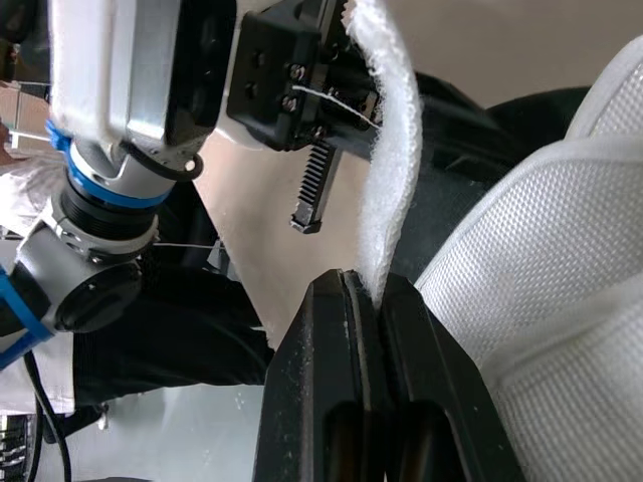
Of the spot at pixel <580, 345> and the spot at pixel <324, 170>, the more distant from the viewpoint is the spot at pixel <324, 170>.
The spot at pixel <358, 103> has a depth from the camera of 13 centimeters.
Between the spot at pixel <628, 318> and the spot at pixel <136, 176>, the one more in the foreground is the spot at pixel <628, 318>.
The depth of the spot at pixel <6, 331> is 24 centimeters.
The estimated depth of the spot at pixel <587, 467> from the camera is 6 centimeters.
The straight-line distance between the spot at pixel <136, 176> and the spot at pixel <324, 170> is 11 centimeters.
